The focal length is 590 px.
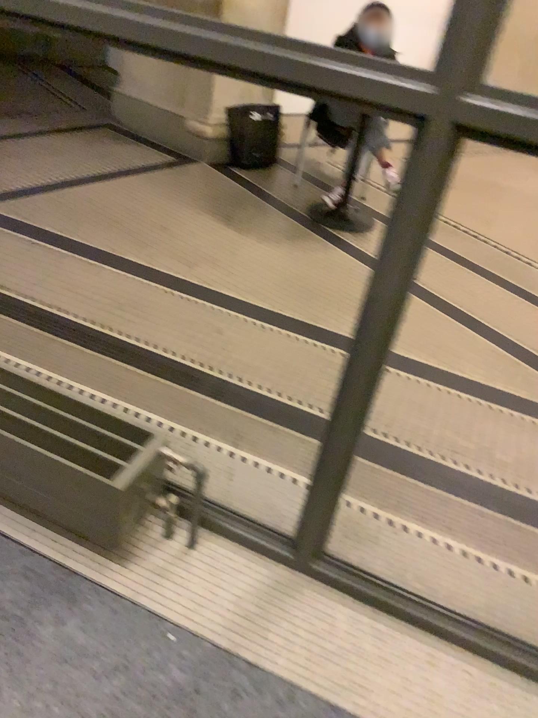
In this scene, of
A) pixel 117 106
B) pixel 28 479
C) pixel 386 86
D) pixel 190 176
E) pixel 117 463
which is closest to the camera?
pixel 386 86

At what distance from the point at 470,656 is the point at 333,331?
4.60 feet

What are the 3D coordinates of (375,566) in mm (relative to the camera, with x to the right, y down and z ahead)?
(289, 579, 1599)

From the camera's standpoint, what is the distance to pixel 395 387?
1980mm

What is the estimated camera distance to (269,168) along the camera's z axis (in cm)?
415

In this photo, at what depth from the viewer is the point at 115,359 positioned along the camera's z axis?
2.15 metres

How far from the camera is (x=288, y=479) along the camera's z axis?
1.81 m

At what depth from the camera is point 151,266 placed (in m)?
2.79

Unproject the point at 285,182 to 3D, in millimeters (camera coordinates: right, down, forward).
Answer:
(119, -1130, 3975)

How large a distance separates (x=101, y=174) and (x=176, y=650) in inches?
122

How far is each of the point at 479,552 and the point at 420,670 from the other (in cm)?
45

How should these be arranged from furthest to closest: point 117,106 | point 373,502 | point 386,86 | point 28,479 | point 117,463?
1. point 117,106
2. point 373,502
3. point 28,479
4. point 117,463
5. point 386,86

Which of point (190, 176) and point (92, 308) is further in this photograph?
point (190, 176)

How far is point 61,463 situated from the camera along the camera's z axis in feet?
4.37

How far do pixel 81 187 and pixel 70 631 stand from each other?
2756 millimetres

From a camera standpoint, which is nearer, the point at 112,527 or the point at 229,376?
the point at 112,527

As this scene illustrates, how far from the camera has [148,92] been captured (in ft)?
13.8

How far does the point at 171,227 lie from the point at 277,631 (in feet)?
7.43

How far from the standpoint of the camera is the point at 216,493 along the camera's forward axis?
68.7 inches

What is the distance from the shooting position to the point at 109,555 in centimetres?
146

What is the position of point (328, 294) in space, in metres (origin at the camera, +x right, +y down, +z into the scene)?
(0.28, -0.27, 2.80)

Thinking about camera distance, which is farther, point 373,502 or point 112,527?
point 373,502

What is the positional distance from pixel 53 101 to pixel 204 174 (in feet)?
6.22
